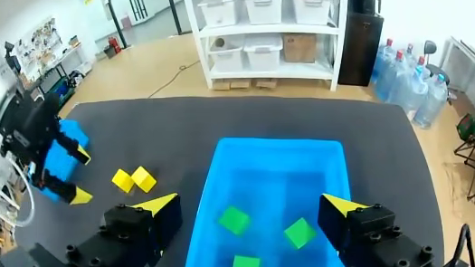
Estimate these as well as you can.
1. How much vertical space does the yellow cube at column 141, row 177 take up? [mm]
30 mm
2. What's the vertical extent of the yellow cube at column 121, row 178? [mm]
28 mm
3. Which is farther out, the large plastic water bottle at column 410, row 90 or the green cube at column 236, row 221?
the large plastic water bottle
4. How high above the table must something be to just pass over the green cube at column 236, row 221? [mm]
36 mm
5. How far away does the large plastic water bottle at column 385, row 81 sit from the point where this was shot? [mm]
1235 mm
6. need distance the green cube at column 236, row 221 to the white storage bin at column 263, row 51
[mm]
1366 mm
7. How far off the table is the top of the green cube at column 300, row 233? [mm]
38 mm
